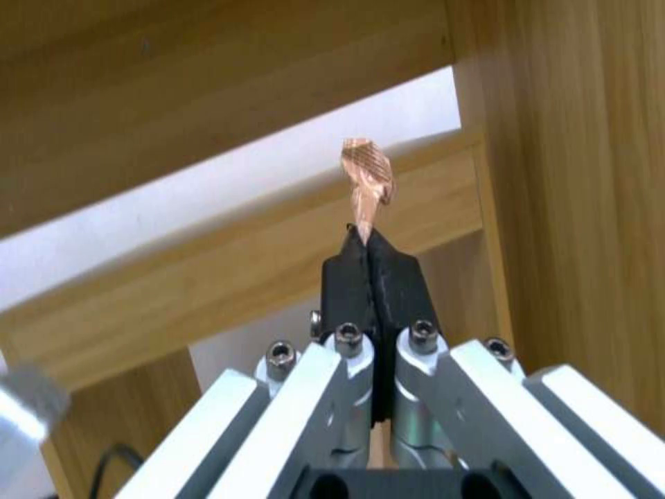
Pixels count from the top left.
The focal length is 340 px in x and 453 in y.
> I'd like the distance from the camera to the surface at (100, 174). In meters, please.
0.548 m
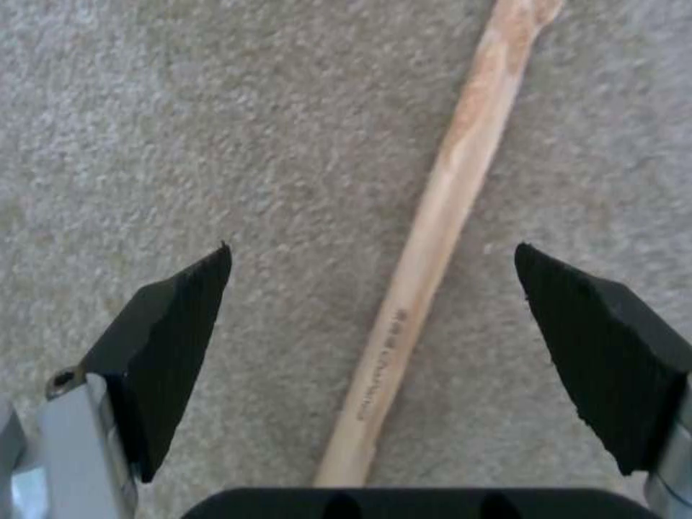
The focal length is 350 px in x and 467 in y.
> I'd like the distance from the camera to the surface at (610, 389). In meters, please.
0.082 m
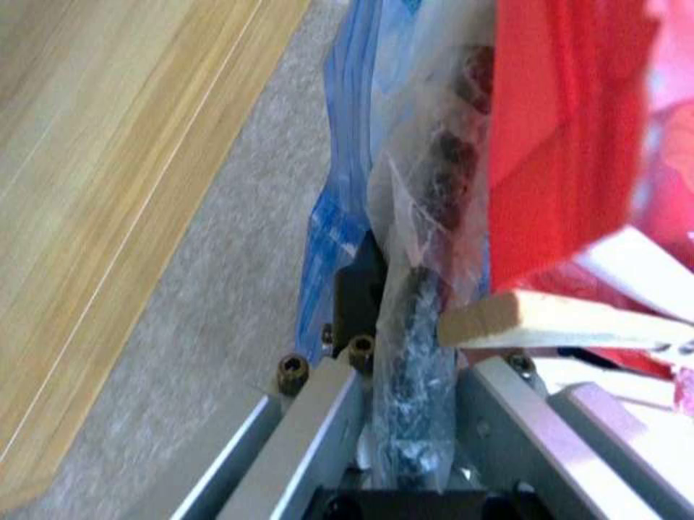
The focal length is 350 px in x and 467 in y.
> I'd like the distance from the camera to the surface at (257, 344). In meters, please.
0.430 m
